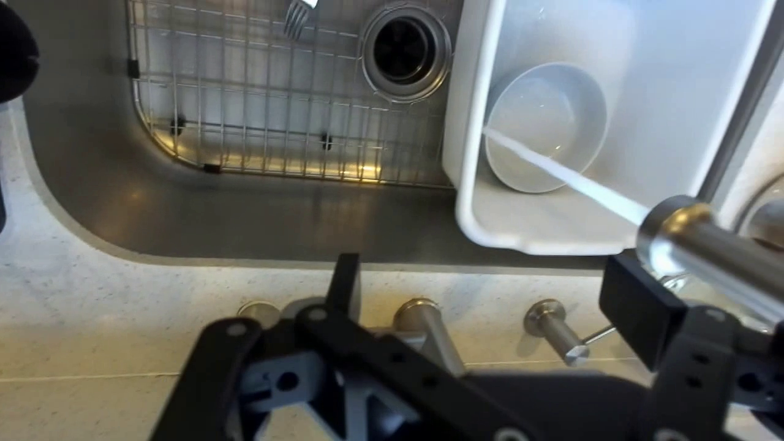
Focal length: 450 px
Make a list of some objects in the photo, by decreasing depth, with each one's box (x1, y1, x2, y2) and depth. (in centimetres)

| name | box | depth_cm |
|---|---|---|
| white bowl | [484, 62, 608, 193] | 63.5 |
| metal sink drain | [361, 2, 452, 103] | 62.3 |
| stainless steel sink | [11, 0, 602, 268] | 58.6 |
| white plastic tub | [443, 0, 774, 255] | 58.5 |
| metal sink rack | [127, 0, 451, 187] | 57.5 |
| metal faucet handle | [524, 299, 615, 366] | 53.4 |
| metal faucet handle | [393, 298, 466, 376] | 47.8 |
| metal faucet | [237, 298, 466, 376] | 46.9 |

